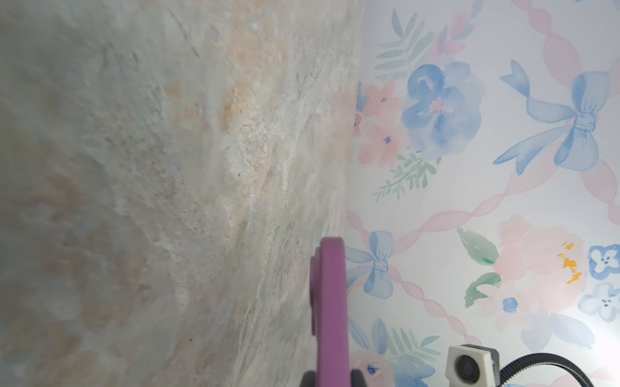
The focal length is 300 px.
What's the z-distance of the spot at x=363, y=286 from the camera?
About 635mm.

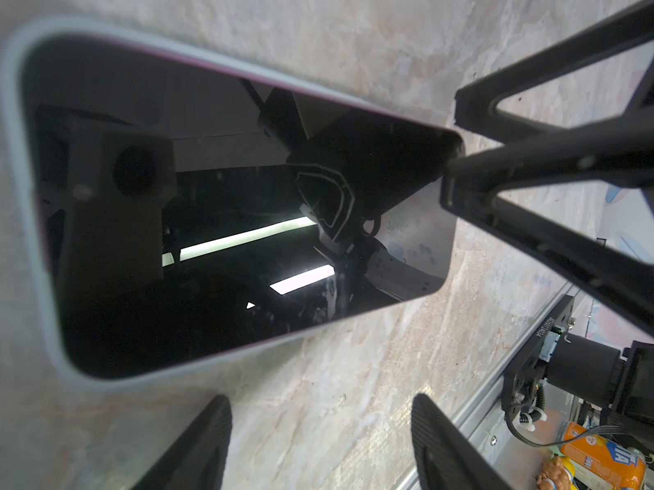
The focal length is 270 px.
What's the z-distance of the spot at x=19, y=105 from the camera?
About 54mm.

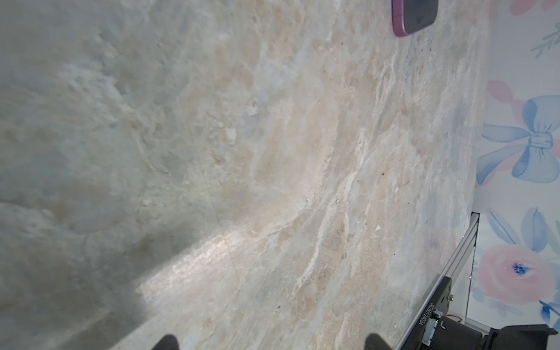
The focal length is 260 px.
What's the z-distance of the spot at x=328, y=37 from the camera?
About 158mm.

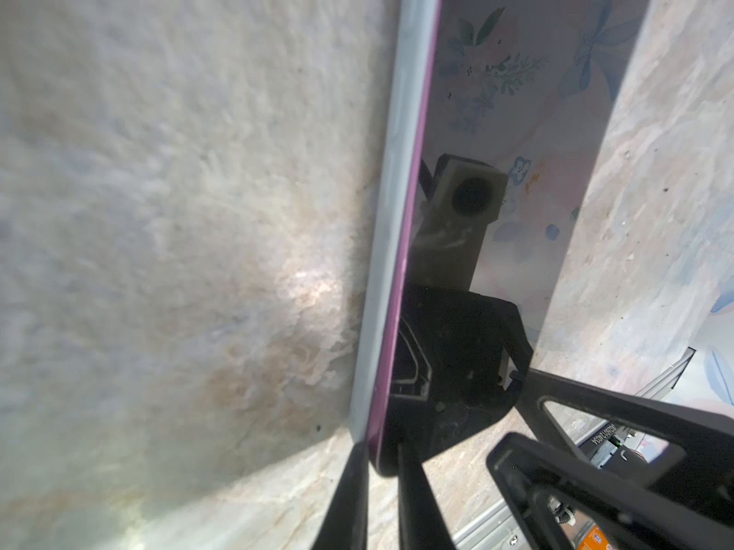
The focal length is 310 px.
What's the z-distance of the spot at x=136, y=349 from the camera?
About 63mm.

